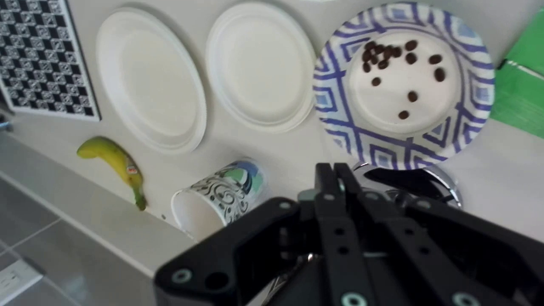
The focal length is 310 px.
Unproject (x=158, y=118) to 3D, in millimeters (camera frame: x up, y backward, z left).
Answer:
(58, -507, 188)

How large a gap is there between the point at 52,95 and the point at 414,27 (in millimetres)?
628

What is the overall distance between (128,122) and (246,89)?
10.15 inches

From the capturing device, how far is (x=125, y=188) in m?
0.673

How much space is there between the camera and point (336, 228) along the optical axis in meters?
0.099

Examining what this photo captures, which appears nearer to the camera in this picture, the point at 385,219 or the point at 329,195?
the point at 385,219

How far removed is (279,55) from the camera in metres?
0.348

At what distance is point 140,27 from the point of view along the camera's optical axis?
1.427 ft

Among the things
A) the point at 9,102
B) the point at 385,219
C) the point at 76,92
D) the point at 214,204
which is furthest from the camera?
the point at 9,102

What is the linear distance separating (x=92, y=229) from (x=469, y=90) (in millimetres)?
679

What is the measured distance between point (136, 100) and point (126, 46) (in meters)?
0.086

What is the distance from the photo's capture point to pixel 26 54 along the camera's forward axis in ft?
1.820

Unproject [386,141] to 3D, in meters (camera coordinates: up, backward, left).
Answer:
(0.013, -0.316, -0.114)

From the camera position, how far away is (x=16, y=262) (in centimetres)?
56.2

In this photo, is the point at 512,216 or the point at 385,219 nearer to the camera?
the point at 385,219

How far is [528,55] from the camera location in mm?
232

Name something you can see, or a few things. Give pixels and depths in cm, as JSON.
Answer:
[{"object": "black-and-white patterned board", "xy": [46, 55], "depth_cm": 54.7}, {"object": "bowl", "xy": [393, 97], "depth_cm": 30.6}]

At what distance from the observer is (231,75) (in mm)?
393
